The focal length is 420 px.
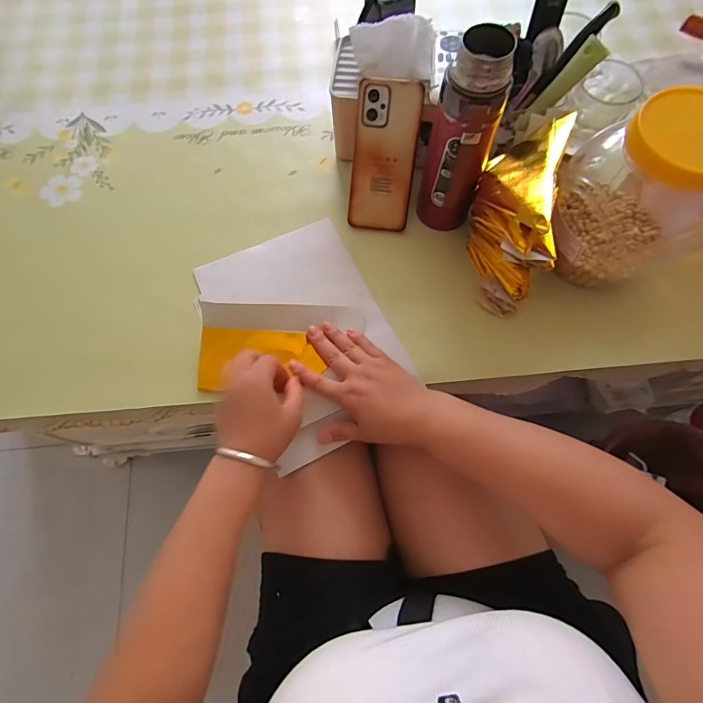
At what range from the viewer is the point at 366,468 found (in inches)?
19.87

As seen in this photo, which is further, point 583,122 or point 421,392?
point 583,122

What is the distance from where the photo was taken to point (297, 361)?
48.4 cm

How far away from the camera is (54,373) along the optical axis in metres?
0.538

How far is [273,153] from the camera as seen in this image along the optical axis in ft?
2.010

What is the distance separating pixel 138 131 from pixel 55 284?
263 mm

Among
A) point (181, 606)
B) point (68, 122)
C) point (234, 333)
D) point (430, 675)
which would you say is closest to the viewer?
point (430, 675)

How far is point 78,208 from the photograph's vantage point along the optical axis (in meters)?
0.588

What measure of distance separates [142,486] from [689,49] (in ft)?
4.186

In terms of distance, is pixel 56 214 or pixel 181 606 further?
pixel 56 214

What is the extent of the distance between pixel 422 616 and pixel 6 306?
61.2 cm

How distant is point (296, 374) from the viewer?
47.3 cm

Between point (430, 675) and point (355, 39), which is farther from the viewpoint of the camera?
point (355, 39)

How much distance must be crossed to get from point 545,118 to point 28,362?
69.1 centimetres

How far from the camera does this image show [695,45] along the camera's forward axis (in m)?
0.642

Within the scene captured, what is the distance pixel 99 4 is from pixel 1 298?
0.578m

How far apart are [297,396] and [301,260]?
0.184 meters

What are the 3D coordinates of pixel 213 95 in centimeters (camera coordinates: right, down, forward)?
(-21.3, -39.2, 65.2)

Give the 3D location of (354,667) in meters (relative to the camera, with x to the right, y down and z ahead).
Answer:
(0.002, 0.215, 0.281)

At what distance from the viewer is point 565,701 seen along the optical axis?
0.243 metres

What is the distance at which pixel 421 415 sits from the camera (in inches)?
16.13

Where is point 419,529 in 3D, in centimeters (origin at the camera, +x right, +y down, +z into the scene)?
(7.6, 19.9, 46.7)

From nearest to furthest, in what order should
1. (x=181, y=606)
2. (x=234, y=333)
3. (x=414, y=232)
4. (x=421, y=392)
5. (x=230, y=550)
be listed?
(x=181, y=606) → (x=230, y=550) → (x=421, y=392) → (x=234, y=333) → (x=414, y=232)
